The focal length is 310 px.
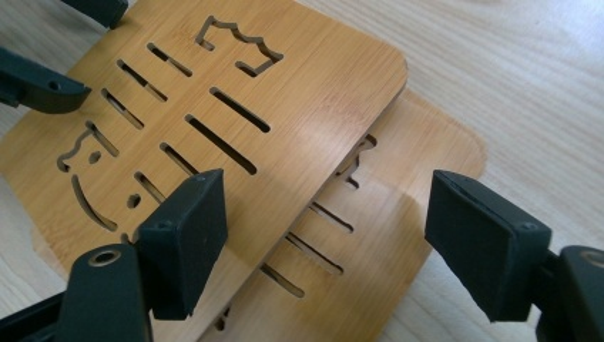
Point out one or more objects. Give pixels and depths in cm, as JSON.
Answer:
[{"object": "bottom trivet", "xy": [399, 214], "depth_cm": 11.7}, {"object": "top trivet", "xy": [215, 107], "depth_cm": 13.3}]

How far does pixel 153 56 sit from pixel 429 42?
0.421ft

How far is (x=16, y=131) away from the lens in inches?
5.64

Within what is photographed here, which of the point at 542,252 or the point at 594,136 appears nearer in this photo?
the point at 542,252

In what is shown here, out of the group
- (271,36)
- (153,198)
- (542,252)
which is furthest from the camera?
(271,36)

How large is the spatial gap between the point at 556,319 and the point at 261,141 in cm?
9.8

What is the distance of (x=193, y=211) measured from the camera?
68 mm

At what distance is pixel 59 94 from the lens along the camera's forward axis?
11.6cm

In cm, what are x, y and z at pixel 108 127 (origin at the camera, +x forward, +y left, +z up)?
(13.7, 8.5, 2.0)

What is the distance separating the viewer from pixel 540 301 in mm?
65

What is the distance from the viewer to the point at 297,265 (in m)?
0.116

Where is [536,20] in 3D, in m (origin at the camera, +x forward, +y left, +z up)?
(0.139, -0.107, 0.068)

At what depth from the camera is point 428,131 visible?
0.123m

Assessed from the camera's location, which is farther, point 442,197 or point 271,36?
point 271,36

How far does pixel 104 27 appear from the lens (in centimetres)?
16.2

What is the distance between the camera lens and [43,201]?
13.2cm

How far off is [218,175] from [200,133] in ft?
0.118

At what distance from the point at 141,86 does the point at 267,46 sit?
6.1 centimetres
